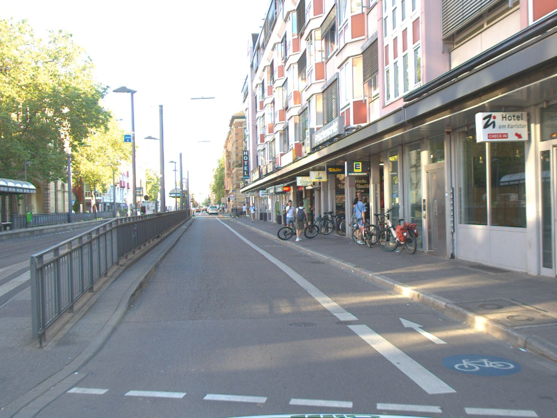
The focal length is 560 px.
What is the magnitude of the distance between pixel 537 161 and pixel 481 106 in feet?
4.60

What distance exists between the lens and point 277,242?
84.1 feet

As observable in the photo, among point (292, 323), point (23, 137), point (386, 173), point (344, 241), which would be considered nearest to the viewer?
point (292, 323)

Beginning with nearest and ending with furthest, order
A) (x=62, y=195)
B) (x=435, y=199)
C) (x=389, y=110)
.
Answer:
(x=435, y=199) → (x=389, y=110) → (x=62, y=195)

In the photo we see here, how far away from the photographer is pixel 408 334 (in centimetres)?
679

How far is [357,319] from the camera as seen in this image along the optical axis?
7.79 m

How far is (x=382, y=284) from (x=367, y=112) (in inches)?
400

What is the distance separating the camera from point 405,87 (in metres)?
14.9

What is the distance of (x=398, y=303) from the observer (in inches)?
351

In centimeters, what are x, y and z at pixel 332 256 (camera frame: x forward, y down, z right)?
(1640, 132, 158)

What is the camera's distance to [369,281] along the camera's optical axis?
11444 millimetres

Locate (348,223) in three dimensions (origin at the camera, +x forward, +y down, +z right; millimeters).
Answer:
(23415, 576, 2938)

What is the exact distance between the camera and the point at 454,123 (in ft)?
43.4

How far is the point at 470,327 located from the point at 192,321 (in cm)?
374

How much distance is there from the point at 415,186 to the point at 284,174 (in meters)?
18.8

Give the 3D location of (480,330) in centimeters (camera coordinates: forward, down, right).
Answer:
(695, 145, 254)

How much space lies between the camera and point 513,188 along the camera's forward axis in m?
13.5

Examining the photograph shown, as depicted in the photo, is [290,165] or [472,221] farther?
[290,165]

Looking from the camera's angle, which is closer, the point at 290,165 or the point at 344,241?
the point at 344,241

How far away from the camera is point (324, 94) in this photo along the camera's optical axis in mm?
26314

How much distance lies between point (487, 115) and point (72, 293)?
8671 millimetres

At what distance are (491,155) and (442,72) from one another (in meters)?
2.58

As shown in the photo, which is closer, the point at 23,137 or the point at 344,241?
the point at 344,241
